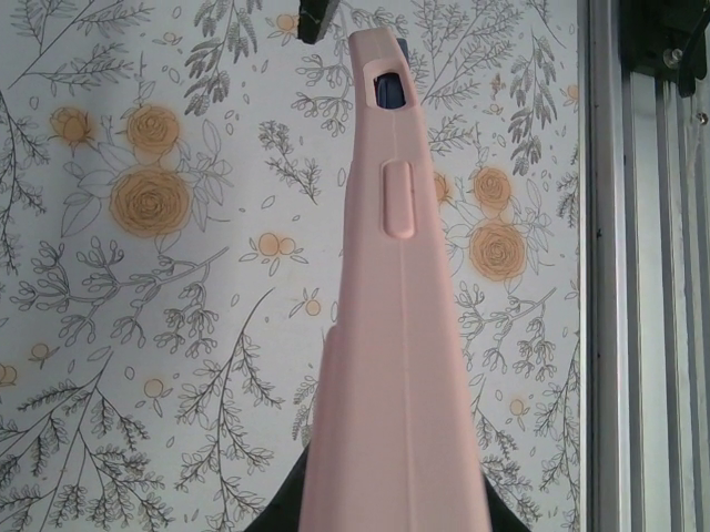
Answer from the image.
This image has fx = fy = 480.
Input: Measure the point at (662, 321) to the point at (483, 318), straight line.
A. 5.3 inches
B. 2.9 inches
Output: A. 5.3 inches
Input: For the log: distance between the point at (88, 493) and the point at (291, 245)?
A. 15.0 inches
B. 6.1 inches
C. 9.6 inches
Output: B. 6.1 inches
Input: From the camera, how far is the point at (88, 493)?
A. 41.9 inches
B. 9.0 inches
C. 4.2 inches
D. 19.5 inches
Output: B. 9.0 inches
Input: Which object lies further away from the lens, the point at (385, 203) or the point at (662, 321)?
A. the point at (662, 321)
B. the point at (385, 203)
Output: A. the point at (662, 321)
